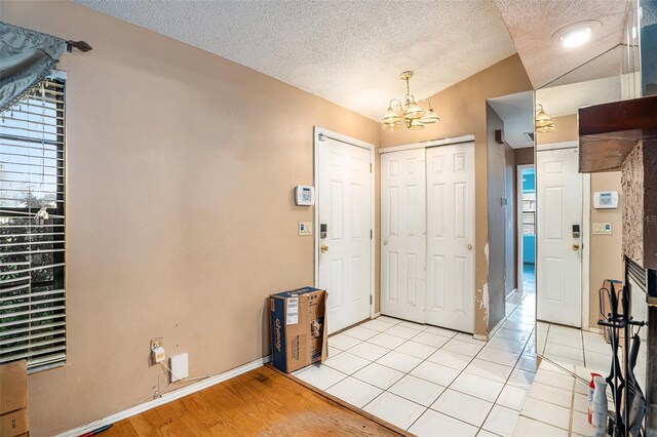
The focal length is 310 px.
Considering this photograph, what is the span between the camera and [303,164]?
303 centimetres

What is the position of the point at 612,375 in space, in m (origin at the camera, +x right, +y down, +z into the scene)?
(1.41, 0.78, 1.56)

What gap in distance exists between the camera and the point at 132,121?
1.98 metres

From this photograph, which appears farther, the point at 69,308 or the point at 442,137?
the point at 442,137

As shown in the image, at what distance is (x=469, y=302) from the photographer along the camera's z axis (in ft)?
10.8

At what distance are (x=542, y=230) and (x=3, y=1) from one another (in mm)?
3637

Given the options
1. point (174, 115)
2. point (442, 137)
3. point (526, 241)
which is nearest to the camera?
point (174, 115)

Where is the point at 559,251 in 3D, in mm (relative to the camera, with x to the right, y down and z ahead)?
(1750, 252, 2369)

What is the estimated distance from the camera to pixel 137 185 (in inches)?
78.5

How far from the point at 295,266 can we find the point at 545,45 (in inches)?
98.5

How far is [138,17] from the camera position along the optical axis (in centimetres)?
194

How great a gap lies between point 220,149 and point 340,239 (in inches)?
62.6

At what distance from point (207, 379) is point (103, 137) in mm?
1781

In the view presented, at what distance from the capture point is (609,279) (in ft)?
6.23

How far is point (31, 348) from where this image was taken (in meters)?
1.64

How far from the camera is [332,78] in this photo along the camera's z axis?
2922 millimetres

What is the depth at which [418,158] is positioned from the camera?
3637 mm

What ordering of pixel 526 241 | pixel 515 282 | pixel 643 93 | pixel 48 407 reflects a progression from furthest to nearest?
pixel 515 282 → pixel 526 241 → pixel 48 407 → pixel 643 93

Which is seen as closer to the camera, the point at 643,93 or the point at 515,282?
the point at 643,93

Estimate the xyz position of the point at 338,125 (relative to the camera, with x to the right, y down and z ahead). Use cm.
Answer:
(11, -101, 340)

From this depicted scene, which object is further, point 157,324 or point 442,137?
point 442,137

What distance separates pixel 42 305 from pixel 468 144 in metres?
3.63

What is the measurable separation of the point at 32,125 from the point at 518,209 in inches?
199
